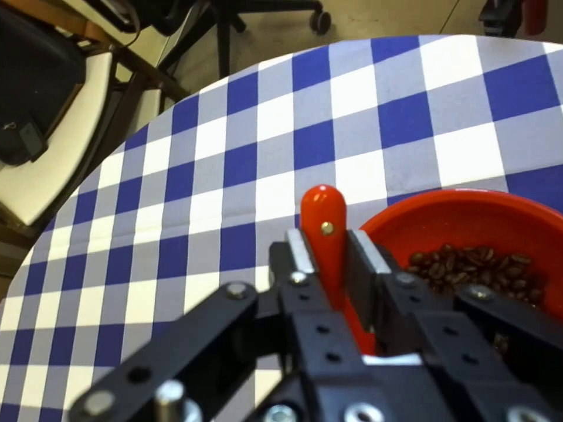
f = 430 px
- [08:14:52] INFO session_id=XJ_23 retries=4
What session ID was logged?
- The logged session ID is XJ_23.
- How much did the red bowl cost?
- Can't tell from the photo.
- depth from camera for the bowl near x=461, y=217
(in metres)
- 0.290 metres
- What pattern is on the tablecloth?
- The tablecloth has a blue, white and grey checked pattern.
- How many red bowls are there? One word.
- One
